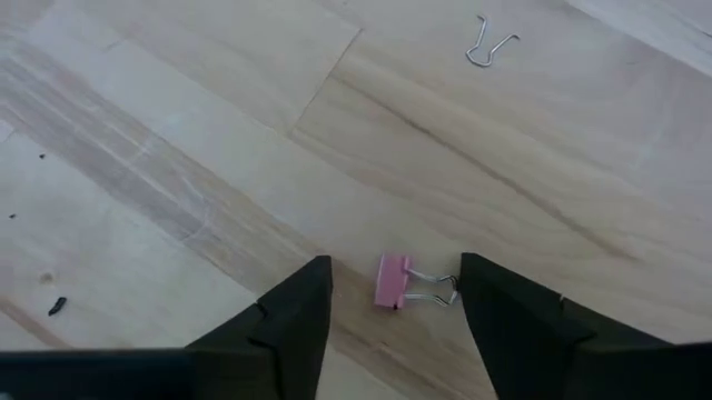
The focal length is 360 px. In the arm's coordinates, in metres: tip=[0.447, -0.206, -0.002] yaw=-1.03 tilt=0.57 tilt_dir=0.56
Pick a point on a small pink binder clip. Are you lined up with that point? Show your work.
Small pink binder clip: pixel (392, 281)
Where the gripper would land: (392, 266)
Offset right in the image ≈ -0.001 m
Offset up in the image ≈ -0.005 m
Image right, in the arm's axes = (cos(yaw), sin(yaw)) = (cos(-1.03), sin(-1.03)) = (0.515, -0.857)
Image up, in the arm's axes = (-sin(yaw), cos(yaw)) = (0.857, 0.515)
Move = offset right × image right + offset up × image up = -0.001 × (0.515, -0.857) + (-0.005) × (0.857, 0.515) = (-0.005, -0.002) m
Goal = tip + move = (0.447, -0.206) + (-0.005, -0.002) = (0.442, -0.208) m
Length of the move = √((-0.005)² + (-0.002)²) = 0.005 m
Lined up (within 0.02 m)? 0.005 < 0.02, so yes
